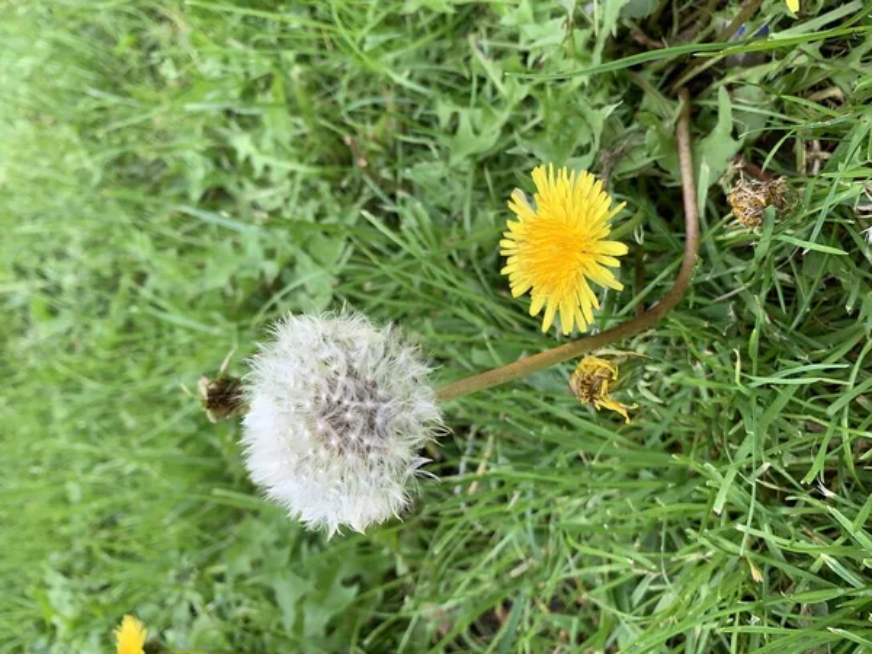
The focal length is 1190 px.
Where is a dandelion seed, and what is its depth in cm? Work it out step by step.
Pixel: (339, 420)
Edge pixels: (333, 316), (342, 525)
Span in pixels = sqrt((342 - 333)**2 + (525 - 316)**2) = 209 px
Physical span ~ 4.7 cm
Distance = focal length * physical span / span in pixels = 1190 * 4.7 / 209 = 26.8 cm
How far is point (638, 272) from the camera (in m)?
0.312
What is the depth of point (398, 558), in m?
0.365
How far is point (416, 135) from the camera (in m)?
0.370
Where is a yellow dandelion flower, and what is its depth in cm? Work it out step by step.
Pixel: (561, 246)
Edge pixels: (563, 167), (563, 332)
Span in pixels = 332 - 167 = 165 px
Physical span ~ 3.7 cm
Distance = focal length * physical span / span in pixels = 1190 * 3.7 / 165 = 26.7 cm
